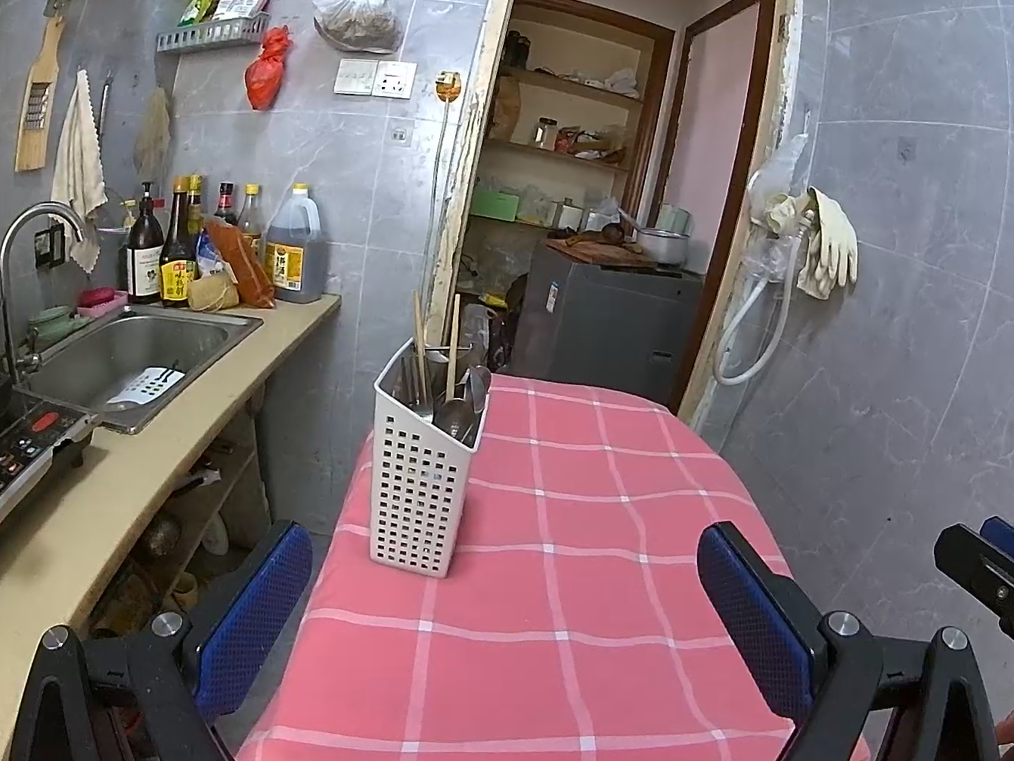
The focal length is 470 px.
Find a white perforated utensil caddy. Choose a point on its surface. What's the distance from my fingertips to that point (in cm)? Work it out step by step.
Where the fingertips would meet: pixel (504, 514), depth ≈ 13.1 cm
White perforated utensil caddy: pixel (422, 467), depth ≈ 32.4 cm
Ahead = object depth - fingertip depth = 32.4 - 13.1 = 19.3 cm
Right of the fingertips ≈ -5.9 cm
Down from the fingertips ≈ 1.8 cm
Straight-line distance = sqrt(ahead^2 + right^2 + down^2) = sqrt(19.3^2 + (-5.9)^2 + 1.8^2) = 20.3 cm
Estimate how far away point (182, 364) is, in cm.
74.0
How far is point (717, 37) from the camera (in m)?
1.343
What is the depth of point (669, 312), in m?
1.473
